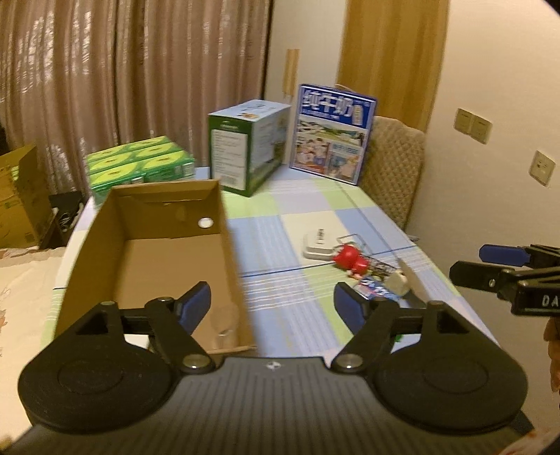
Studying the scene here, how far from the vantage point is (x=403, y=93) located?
2.726ft

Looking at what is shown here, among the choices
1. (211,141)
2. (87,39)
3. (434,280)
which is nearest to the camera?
(434,280)

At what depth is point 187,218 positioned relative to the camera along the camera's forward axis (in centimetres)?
49.6

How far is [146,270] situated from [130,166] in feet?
0.905

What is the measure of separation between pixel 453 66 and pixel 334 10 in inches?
21.28

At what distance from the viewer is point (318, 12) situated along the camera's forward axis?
0.743m

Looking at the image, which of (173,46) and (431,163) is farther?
(173,46)

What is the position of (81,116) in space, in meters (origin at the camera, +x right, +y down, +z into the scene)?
(-1.152, -0.629, 1.152)

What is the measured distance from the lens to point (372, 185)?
0.944 m

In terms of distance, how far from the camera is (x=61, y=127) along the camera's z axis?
113.1 cm

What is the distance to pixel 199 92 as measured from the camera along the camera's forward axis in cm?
135.2

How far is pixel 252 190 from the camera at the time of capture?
67.7cm

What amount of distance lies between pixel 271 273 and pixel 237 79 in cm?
134.2

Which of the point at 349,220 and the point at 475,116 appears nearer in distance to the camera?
the point at 349,220

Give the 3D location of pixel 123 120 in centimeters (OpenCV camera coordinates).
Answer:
(-85.2, -57.4, 122.9)

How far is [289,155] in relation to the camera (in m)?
0.886

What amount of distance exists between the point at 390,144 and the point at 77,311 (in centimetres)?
100.9
